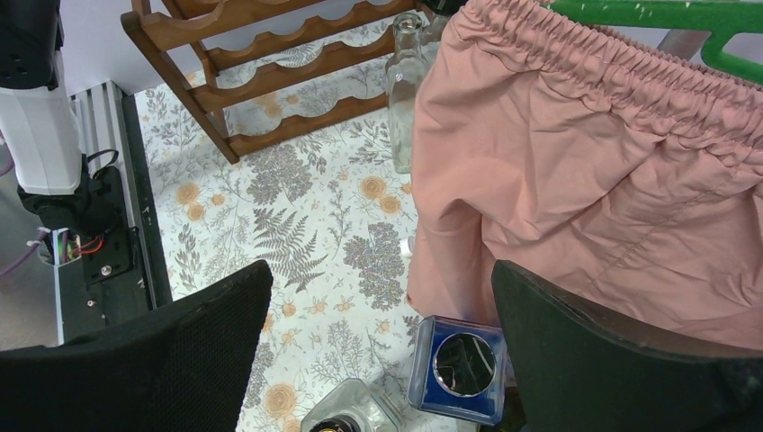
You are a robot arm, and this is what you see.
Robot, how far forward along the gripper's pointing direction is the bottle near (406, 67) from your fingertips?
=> 32.1 cm
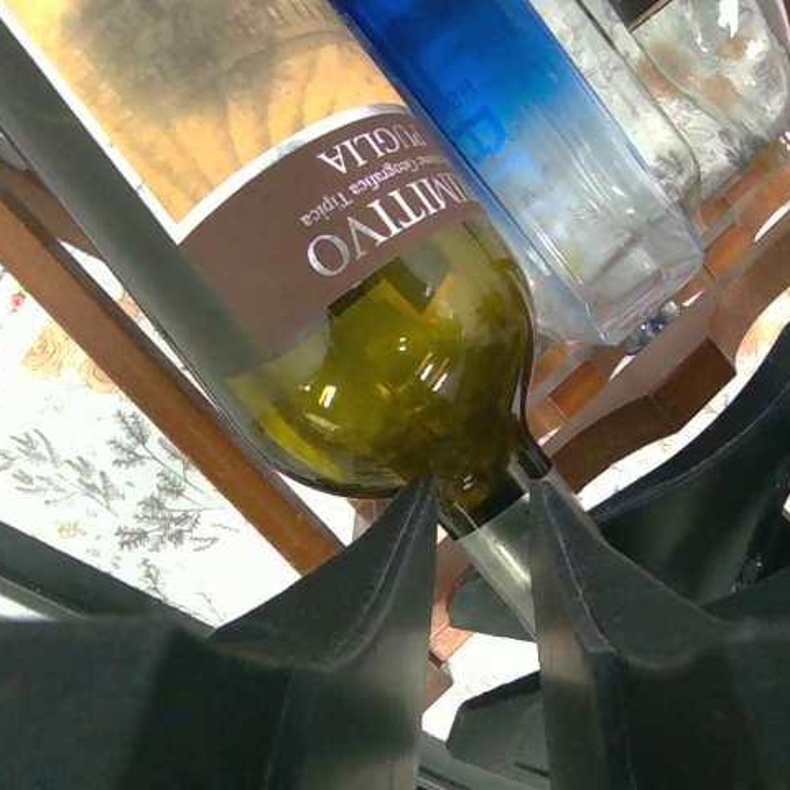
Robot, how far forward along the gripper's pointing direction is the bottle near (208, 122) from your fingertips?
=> 3.6 cm
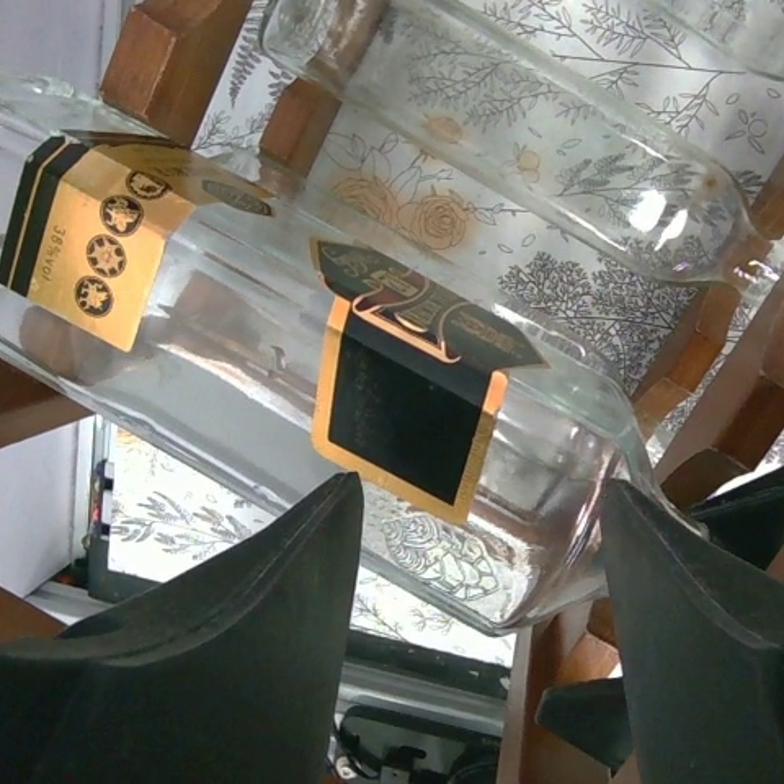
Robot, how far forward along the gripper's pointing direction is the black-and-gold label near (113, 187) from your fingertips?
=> 5.9 cm
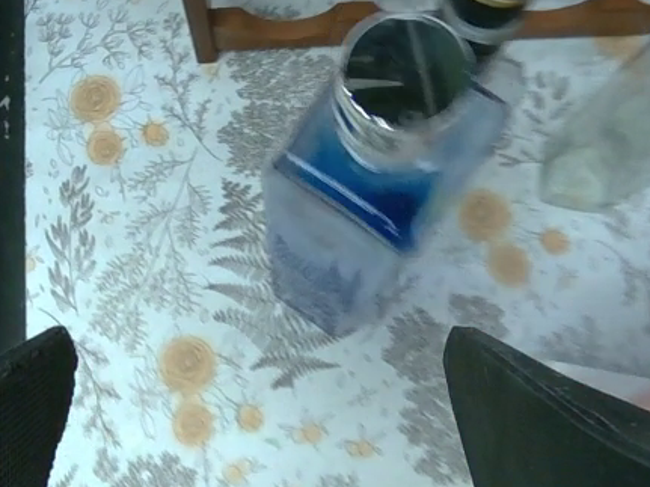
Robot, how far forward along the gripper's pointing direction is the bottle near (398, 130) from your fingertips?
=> 4.6 cm
